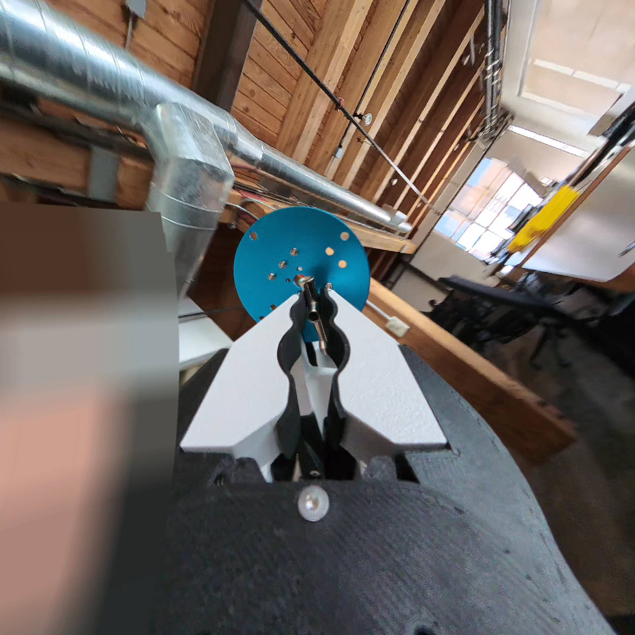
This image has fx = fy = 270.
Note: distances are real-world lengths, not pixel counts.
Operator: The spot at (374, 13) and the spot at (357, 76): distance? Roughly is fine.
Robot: ~56 centimetres
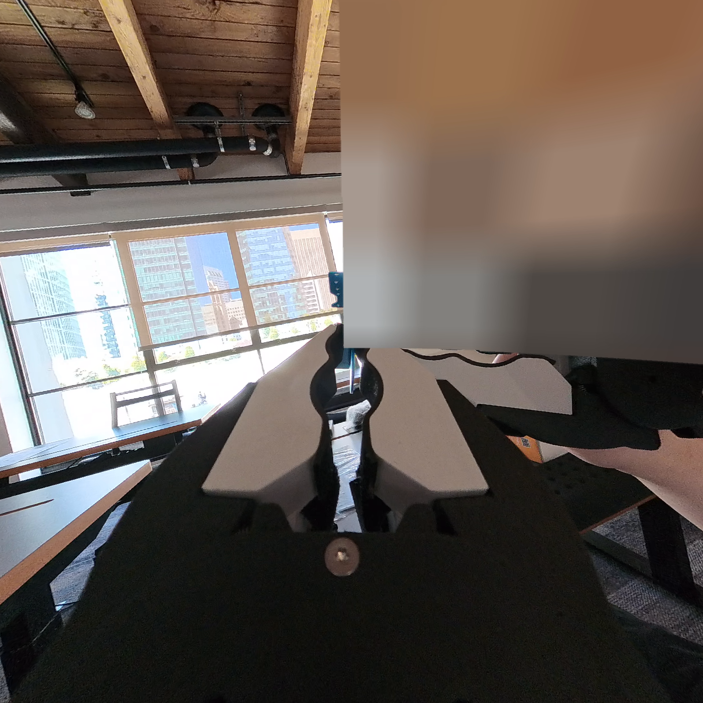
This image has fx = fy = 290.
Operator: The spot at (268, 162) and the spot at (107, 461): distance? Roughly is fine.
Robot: ~356 centimetres
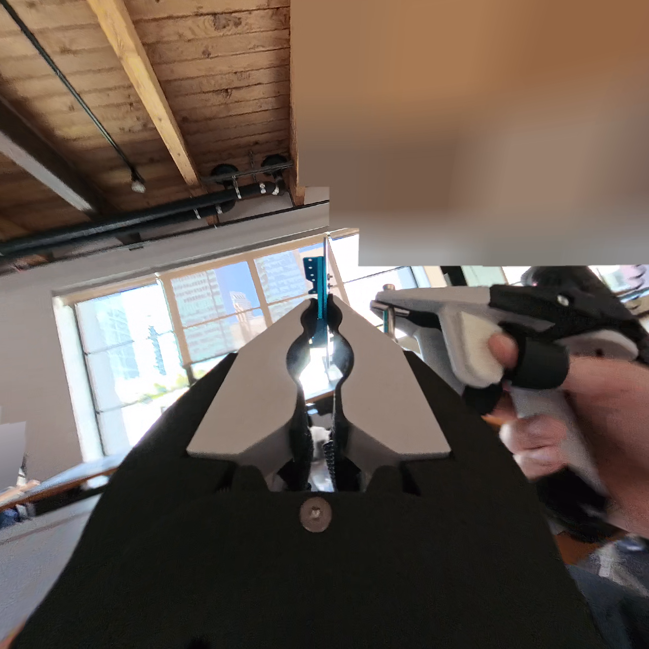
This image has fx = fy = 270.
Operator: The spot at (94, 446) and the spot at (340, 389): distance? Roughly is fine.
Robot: ~453 centimetres
